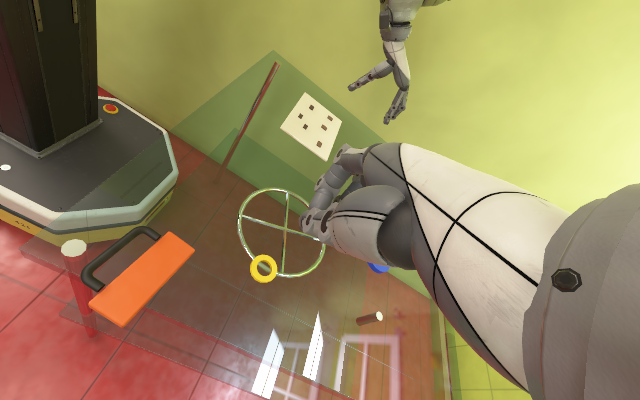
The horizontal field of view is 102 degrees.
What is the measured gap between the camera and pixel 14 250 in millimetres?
875

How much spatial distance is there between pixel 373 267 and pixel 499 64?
0.807 m

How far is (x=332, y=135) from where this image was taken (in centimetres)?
83.5

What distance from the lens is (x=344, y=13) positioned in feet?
2.877

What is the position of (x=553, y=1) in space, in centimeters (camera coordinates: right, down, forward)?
(66.1, -56.2, 74.1)

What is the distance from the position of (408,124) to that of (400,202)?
3.611 feet

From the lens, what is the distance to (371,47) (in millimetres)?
926

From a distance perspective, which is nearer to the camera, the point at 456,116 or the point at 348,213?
the point at 348,213

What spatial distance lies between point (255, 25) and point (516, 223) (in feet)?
3.785

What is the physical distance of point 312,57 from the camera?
39.22 inches

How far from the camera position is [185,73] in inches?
46.06

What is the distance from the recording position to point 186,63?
1.136 metres

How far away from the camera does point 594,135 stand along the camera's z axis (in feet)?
3.111

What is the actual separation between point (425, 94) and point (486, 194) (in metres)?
1.067

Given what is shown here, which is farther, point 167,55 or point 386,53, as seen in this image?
point 167,55

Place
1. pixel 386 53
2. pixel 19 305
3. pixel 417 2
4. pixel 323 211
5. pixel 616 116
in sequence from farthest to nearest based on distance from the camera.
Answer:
pixel 616 116
pixel 19 305
pixel 386 53
pixel 417 2
pixel 323 211

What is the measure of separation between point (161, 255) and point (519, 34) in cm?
111.7

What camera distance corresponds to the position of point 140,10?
1.029m

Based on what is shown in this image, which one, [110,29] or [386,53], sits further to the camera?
[110,29]

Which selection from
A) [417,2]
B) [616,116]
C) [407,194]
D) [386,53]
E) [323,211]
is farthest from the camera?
[616,116]

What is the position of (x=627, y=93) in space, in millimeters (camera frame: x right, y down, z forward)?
(990, -343, 843)

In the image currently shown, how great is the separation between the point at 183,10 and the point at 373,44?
28.71 inches

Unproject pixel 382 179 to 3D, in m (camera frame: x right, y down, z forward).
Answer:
(0.025, -0.008, 0.106)
